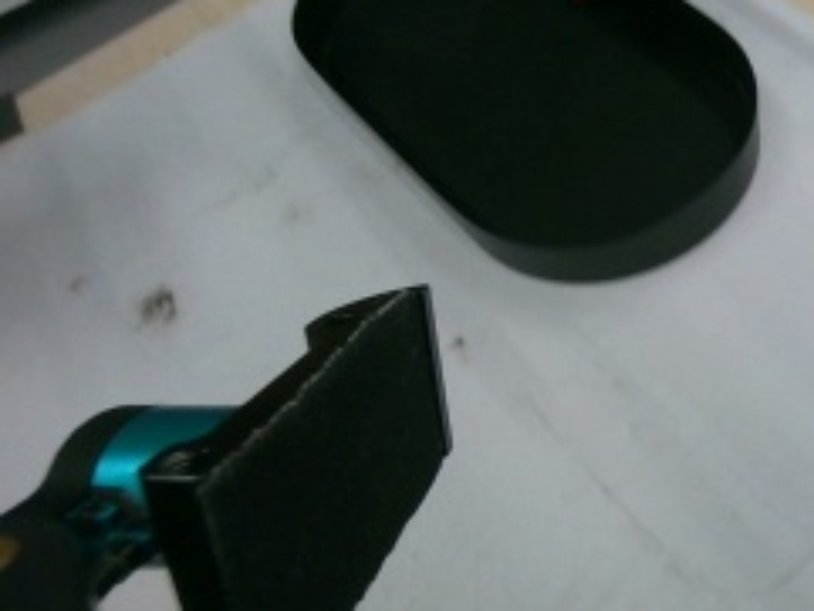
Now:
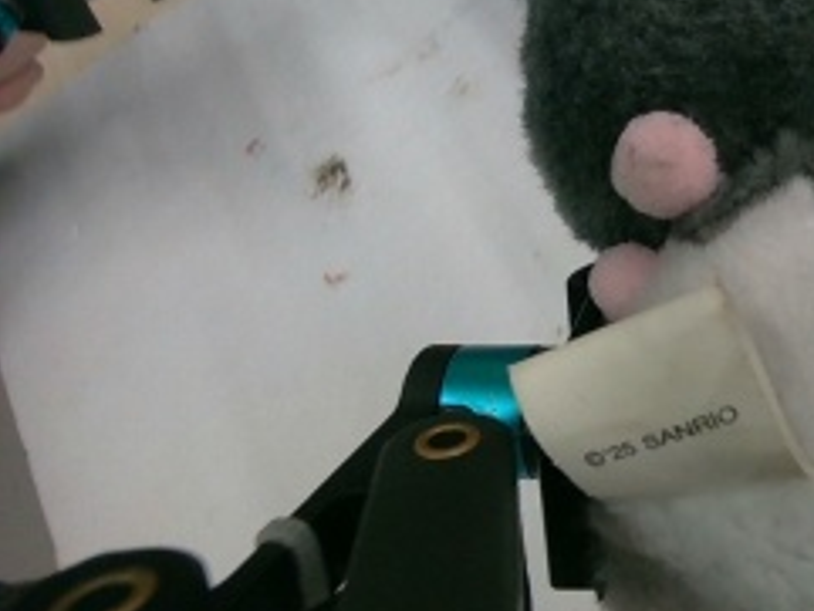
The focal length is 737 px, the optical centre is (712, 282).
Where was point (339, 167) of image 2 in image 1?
[166, 297]
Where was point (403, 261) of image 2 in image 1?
[225, 385]
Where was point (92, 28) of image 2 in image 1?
out of view
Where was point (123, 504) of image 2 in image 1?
out of view
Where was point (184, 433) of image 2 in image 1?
out of view
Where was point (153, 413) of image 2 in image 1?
out of view
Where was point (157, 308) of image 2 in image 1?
out of view
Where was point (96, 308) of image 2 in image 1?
out of view
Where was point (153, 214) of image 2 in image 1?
out of view
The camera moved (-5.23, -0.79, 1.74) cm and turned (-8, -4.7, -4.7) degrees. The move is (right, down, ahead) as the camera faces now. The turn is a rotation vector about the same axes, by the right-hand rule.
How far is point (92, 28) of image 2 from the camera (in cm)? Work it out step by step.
Same point in image 1: out of view, so can't triangulate
Estimated depth: about 26.0 cm
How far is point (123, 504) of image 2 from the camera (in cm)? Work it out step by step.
Same point in image 1: out of view, so can't triangulate
Estimated depth: about 29.3 cm
